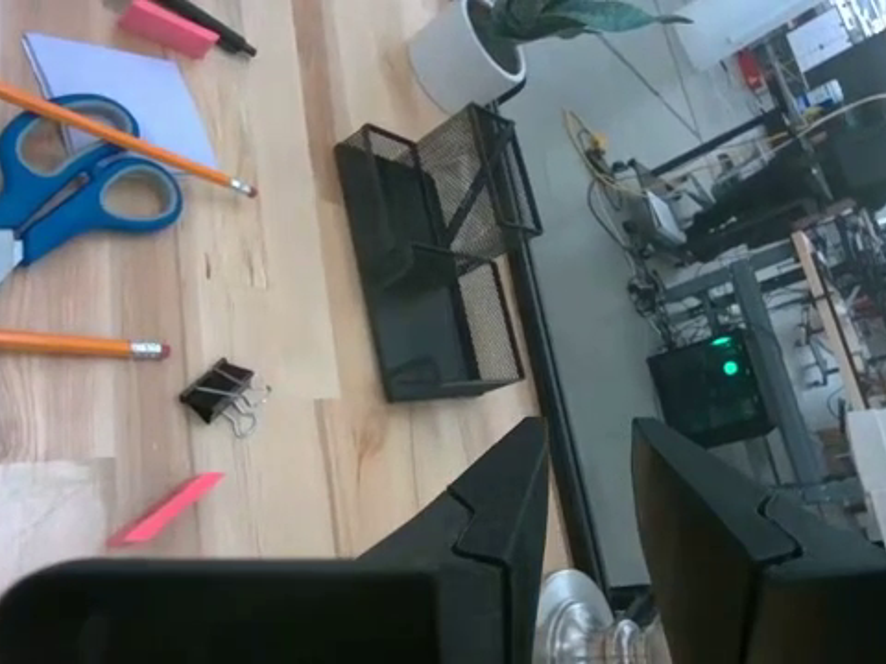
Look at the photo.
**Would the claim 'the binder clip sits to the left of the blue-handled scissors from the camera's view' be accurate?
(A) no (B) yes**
(A)

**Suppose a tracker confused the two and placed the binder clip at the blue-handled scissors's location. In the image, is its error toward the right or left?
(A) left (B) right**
(A)

